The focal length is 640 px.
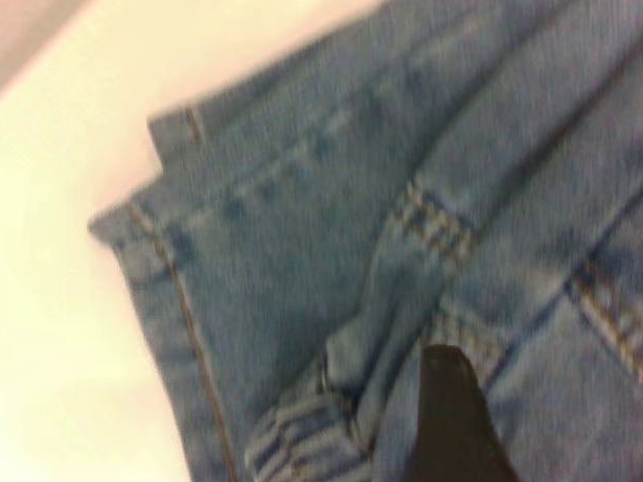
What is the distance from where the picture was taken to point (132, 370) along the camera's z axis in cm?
23.1

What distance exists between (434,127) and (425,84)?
14 millimetres

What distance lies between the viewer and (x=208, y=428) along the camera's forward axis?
0.224 m

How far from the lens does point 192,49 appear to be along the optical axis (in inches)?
8.74

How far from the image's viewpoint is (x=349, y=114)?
21.3cm

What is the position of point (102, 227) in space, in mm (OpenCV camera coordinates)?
(-76, -5, 225)

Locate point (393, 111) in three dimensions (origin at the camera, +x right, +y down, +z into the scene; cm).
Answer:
(2.4, -4.3, 21.1)

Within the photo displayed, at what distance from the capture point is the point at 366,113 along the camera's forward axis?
21.3cm

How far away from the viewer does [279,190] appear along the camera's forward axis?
8.51 inches

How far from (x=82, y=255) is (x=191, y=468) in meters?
0.086

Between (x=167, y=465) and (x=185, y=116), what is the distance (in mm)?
124

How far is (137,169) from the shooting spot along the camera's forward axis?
0.744 ft

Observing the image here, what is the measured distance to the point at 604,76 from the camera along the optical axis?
19.9cm

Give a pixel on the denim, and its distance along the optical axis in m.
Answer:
(301,233), 0.216 m

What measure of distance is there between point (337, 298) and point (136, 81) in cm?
10.3
